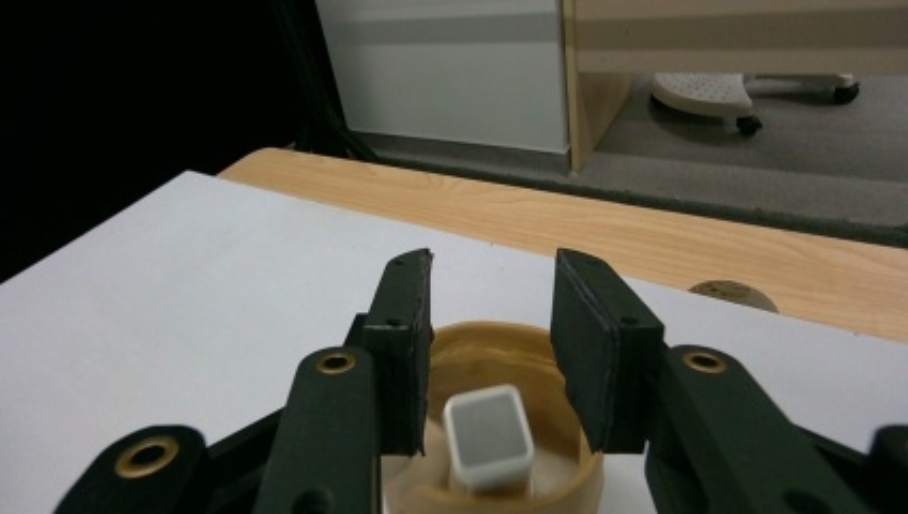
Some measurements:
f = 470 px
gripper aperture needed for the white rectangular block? My estimate is 0.017 m.
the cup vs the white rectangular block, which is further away The cup lies farther out.
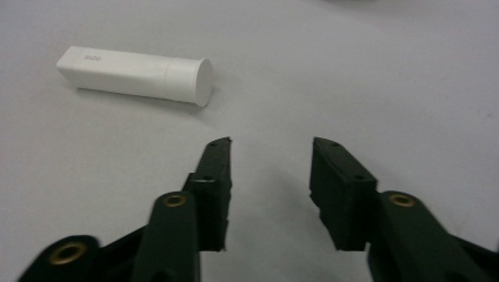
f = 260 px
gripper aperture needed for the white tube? My estimate is 0.024 m.
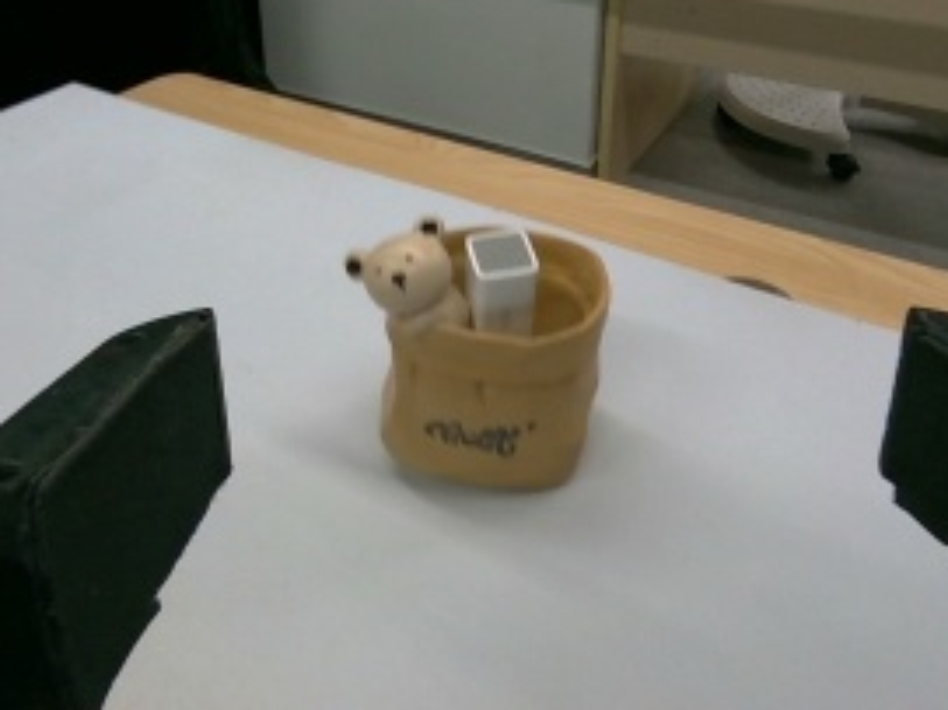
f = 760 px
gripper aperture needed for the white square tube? My estimate is 0.022 m.
